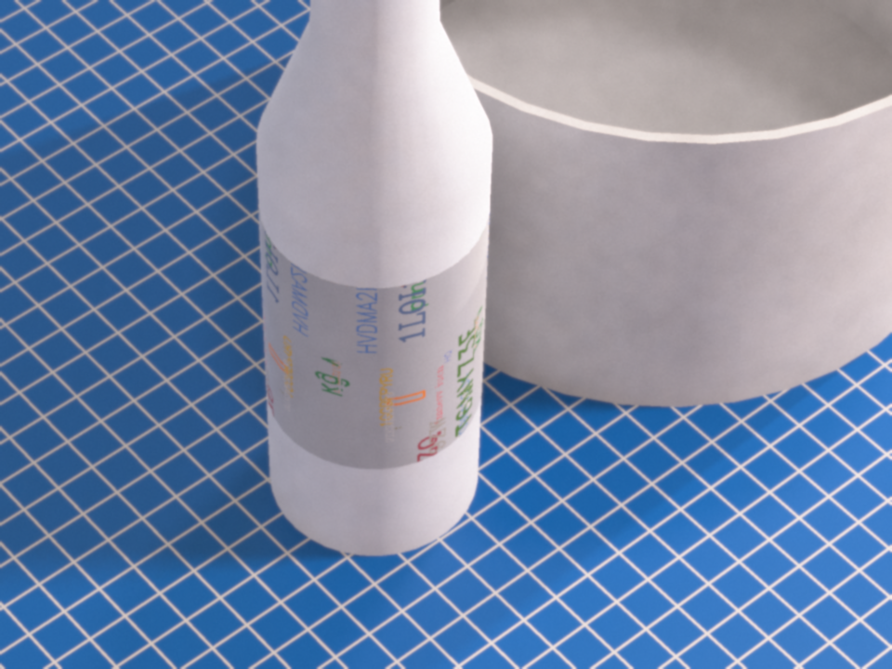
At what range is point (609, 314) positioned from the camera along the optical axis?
2.827 ft

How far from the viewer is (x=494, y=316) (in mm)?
882

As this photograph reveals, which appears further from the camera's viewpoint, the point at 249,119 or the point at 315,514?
the point at 249,119

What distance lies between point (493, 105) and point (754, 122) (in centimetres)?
17.1

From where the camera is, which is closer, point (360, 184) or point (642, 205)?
point (360, 184)

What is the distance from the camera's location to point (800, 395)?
0.896 meters

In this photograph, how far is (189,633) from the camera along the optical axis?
837mm

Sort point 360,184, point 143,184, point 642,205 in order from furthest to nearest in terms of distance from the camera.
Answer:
point 143,184
point 642,205
point 360,184

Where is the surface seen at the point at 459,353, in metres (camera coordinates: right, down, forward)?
(0.004, 0.005, 0.804)

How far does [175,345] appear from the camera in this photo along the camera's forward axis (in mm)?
904

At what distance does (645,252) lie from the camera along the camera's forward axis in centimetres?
83.8

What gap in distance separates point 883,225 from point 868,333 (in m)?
0.052

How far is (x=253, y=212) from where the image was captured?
0.939 meters

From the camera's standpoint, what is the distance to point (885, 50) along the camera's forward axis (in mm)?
985

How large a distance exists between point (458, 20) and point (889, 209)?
0.638ft

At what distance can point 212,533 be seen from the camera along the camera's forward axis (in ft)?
2.819

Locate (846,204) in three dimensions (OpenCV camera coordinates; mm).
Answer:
(111, -36, 839)

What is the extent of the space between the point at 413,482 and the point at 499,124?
10.1cm

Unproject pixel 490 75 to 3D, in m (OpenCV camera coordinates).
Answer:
(0.014, -0.083, 0.974)

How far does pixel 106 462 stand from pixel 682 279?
17.5 centimetres

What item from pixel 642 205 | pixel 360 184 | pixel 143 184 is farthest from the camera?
pixel 143 184

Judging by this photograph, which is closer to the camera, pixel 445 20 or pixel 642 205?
pixel 642 205

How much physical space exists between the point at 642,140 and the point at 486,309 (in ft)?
0.325
